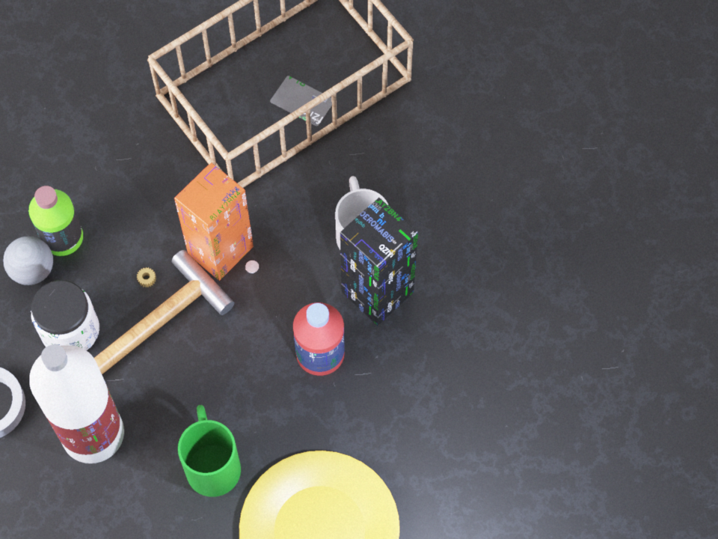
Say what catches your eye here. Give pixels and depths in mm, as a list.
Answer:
- hammer (168, 309): 2292 mm
- box (378, 260): 2118 mm

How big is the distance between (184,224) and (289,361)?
0.807 feet

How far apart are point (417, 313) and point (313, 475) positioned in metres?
0.29

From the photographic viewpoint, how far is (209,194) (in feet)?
7.15

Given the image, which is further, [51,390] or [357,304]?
[357,304]

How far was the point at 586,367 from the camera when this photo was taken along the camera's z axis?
228.2 centimetres

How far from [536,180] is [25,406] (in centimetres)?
81.8

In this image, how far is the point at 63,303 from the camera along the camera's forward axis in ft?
7.28

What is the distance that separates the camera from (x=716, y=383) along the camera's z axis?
7.454 ft

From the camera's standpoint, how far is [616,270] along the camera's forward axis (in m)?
2.34

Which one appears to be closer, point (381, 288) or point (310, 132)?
point (381, 288)

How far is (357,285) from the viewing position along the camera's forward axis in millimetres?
2243

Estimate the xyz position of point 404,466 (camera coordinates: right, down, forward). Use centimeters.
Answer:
(6.4, 27.3, 222.5)

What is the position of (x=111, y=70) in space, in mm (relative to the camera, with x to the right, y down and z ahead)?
(-383, -307, 2477)

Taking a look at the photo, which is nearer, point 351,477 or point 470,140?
point 351,477

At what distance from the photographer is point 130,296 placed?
2.33 metres

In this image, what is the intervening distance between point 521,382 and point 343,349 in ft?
0.85

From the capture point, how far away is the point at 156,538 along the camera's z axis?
2.19 meters
